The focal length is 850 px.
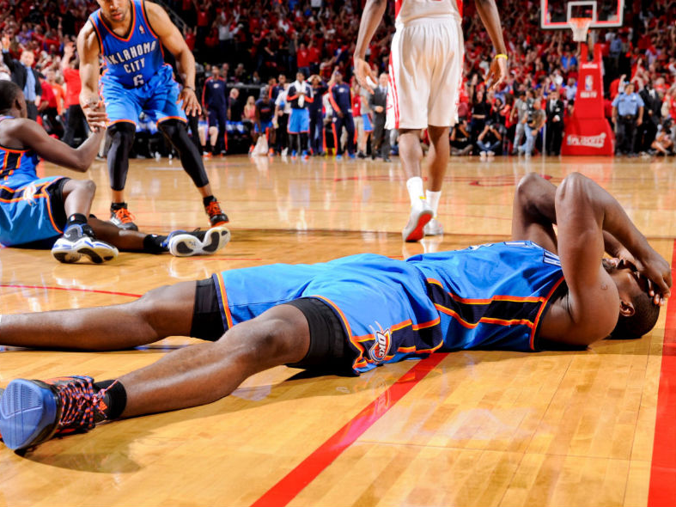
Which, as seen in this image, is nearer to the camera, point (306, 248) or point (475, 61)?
point (306, 248)

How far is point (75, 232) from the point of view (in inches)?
157

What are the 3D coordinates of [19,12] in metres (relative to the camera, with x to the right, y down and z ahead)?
(-7.51, -5.68, 19.80)

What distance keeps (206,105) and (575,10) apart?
771cm

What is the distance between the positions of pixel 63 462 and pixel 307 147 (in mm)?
16910

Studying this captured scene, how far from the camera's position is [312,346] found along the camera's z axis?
189cm

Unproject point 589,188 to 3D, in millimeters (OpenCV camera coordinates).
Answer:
(634, -163, 2142)

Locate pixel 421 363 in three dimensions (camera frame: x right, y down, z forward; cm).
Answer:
(22, 30, 227)

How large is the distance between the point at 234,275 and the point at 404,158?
2967 mm

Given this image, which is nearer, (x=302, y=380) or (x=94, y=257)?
(x=302, y=380)

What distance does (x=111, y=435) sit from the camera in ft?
5.53

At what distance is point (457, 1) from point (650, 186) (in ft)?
14.3

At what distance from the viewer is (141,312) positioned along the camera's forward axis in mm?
2205

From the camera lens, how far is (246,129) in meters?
20.4

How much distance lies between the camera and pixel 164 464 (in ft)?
5.10

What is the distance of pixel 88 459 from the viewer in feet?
5.12

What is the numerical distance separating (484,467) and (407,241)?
308 cm

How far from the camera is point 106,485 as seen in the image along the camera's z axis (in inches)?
57.0

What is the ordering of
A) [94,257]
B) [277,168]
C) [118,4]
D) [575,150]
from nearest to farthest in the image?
[94,257], [118,4], [277,168], [575,150]

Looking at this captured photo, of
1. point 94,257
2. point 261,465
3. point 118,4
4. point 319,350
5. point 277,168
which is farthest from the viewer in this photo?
point 277,168

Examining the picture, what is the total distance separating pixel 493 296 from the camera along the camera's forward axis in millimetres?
2259

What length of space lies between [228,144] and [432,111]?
1558 cm

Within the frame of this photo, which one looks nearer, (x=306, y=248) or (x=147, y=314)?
(x=147, y=314)
